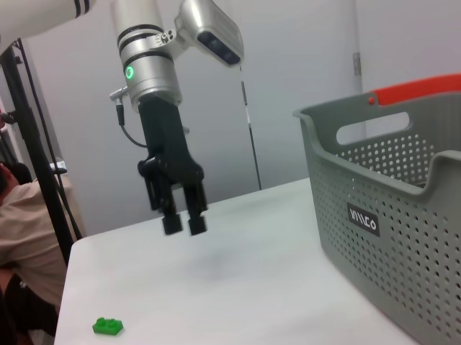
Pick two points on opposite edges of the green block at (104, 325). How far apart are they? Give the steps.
Physical size ≈ 3.4 cm
Endpoints: (94, 324), (123, 328)
Size in the image = √((123 − 94)² + (328 − 324)²) = 29 px
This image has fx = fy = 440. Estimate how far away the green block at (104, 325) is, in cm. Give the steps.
Depth = focal length × physical size / size in the image = 440 × 3.4 / 29 = 51.6 cm
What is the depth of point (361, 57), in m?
0.894
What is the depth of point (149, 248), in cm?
71.4
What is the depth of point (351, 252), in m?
0.483
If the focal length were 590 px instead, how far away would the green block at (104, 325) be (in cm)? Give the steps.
Depth = focal length × physical size / size in the image = 590 × 3.4 / 29 = 69.2 cm
